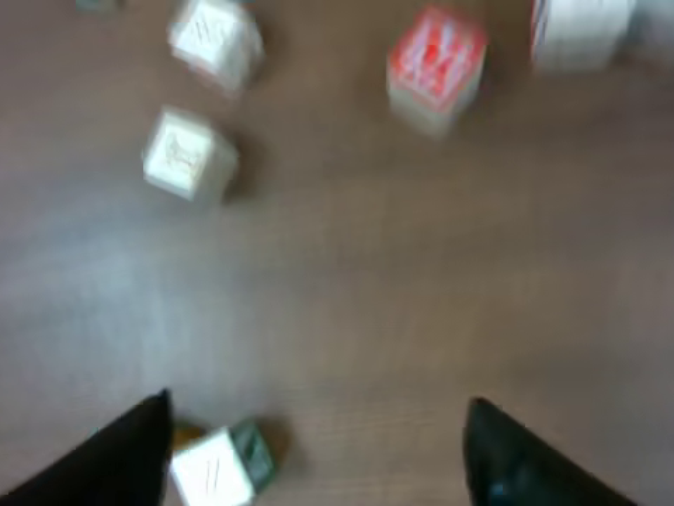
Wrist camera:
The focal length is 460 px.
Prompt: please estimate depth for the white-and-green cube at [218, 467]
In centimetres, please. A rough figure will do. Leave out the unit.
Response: 19

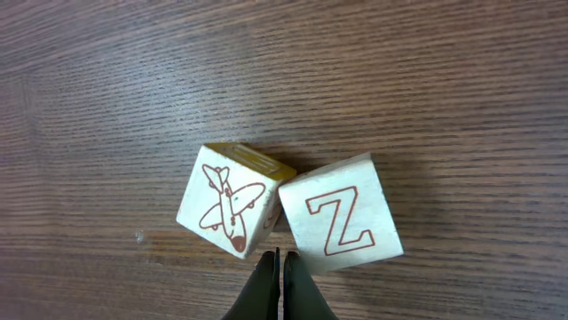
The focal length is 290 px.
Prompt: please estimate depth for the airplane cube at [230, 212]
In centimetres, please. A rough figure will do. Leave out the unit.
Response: 10

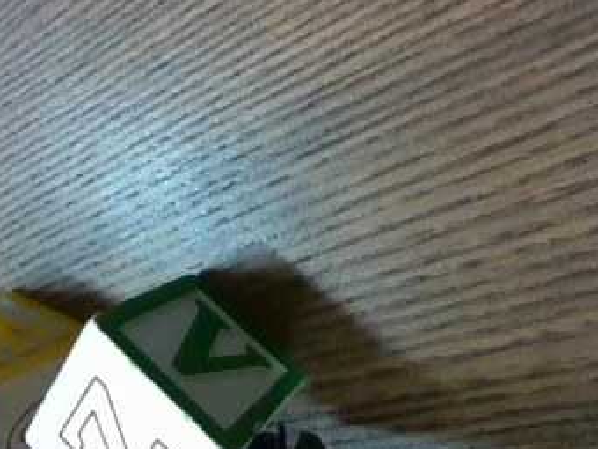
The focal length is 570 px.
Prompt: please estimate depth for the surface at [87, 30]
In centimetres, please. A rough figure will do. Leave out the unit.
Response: 11

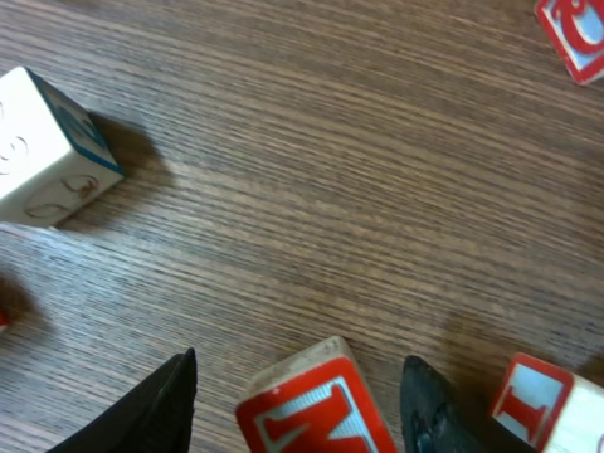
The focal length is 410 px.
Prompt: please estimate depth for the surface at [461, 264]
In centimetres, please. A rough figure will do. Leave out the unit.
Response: 12

